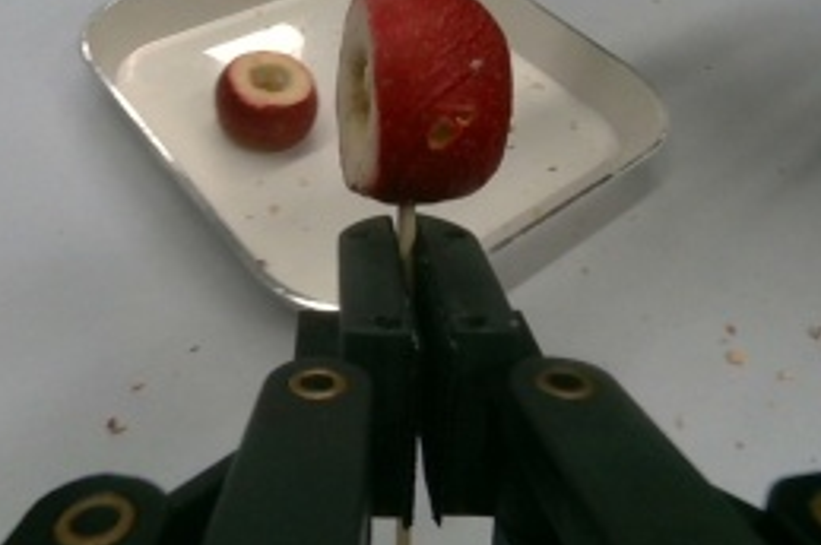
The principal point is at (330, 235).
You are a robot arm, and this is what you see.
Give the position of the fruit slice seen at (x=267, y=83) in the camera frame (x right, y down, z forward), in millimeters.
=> (-19, -47, 213)
